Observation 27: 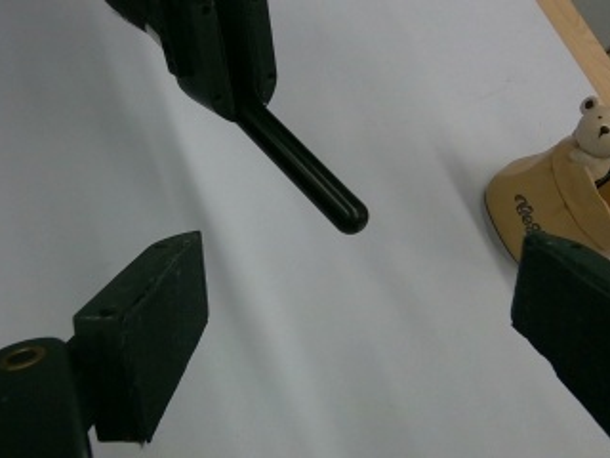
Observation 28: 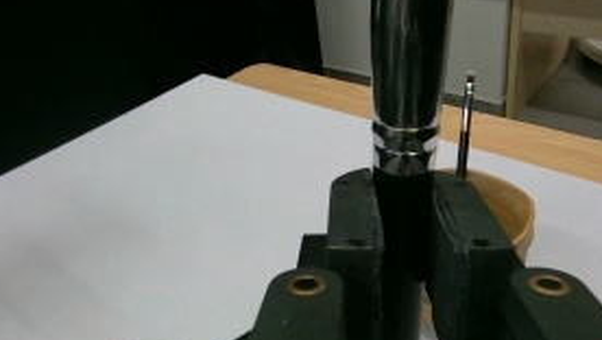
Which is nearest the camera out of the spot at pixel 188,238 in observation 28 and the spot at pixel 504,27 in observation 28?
spot at pixel 188,238 in observation 28
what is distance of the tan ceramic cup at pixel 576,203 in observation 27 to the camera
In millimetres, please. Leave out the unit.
219
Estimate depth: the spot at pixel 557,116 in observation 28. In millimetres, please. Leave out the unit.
1518
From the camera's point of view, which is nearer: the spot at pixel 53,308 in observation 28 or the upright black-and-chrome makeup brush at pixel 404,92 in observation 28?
upright black-and-chrome makeup brush at pixel 404,92 in observation 28
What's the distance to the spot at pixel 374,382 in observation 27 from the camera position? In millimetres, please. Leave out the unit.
220
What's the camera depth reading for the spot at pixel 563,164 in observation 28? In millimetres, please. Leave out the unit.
411
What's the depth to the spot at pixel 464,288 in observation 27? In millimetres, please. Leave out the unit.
256
